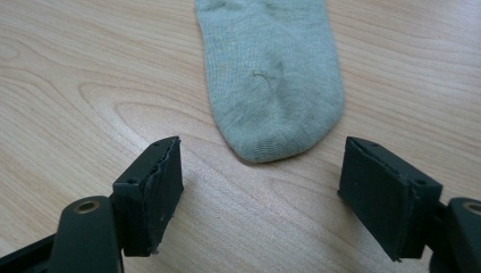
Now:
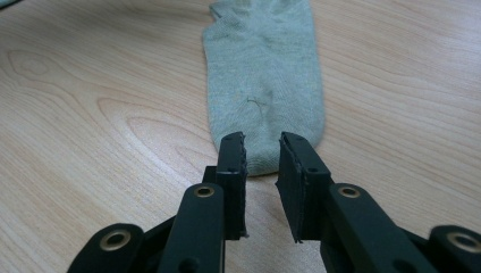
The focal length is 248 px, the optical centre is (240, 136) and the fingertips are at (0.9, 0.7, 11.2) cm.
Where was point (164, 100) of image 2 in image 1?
[156, 81]
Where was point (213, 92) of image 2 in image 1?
[213, 69]
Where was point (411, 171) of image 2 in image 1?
[448, 145]
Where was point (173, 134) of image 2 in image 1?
[169, 120]
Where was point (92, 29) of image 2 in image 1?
[68, 6]
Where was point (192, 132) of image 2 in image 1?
[191, 116]
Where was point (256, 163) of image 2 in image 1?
[271, 146]
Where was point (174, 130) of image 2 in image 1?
[170, 114]
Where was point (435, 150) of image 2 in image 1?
[473, 120]
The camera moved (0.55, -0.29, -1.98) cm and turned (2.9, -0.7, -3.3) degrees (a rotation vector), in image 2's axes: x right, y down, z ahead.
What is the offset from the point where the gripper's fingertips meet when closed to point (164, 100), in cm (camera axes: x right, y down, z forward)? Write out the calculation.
Match in image 1: (156, 81)
Lens distortion: small
With the camera's turn undone = (156, 81) rotated by (-2.9, 0.7, 3.3) degrees = (163, 90)
Shift in y = 90 - 100 = -10 px
Pixels from centre = 90 - 136 = -46 px
Depth = (focal length × move down - pixels from centre × move ahead) / shift = (248 × (-0.29) - (-46) × (-1.98)) / (-10) = (-71.92 - 91.08) / (-10) = -163 / (-10) = 16.3 cm
Right of the camera = (x - centre x) × depth / focal length = (164 - 240) × 16.3 / 248 = -5.0 cm
Down from the camera = (y - centre y) × depth / focal length = (100 - 136) × 16.3 / 248 = -2.4 cm
Offset = (right, down, depth) - fingertips = (-5.0, -2.4, 16.3) - (0.9, 0.7, 11.2) = (-5.9, -3.1, 5.1) cm
Between the fingers? no
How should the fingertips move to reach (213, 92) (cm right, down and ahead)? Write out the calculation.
Match in image 1: (213, 69)
Lens distortion: small
With the camera's turn undone = (213, 69) rotated by (-2.9, 0.7, 3.3) degrees = (220, 81)
Shift in y = 81 - 92 = -11 px
Pixels from centre = 81 - 136 = -55 px
Depth = (focal length × move down - pixels from centre × move ahead) / shift = (248 × (-0.29) - (-55) × (-1.98)) / (-11) = (-71.92 - 108.9) / (-11) = -180.82 / (-11) = 16.4 cm
Right of the camera = (x - centre x) × depth / focal length = (213 - 240) × 16.4 / 248 = -1.8 cm
Down from the camera = (y - centre y) × depth / focal length = (92 - 136) × 16.4 / 248 = -2.9 cm
Offset = (right, down, depth) - fingertips = (-1.8, -2.9, 16.4) - (0.9, 0.7, 11.2) = (-2.7, -3.6, 5.2) cm
Between the fingers? no
